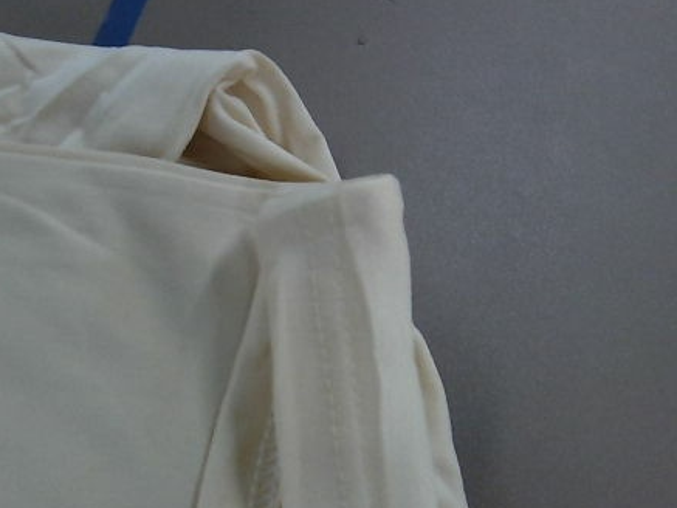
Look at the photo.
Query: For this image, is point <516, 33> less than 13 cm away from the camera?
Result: no
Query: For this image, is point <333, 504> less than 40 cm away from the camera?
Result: yes
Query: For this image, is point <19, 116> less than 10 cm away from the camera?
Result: no
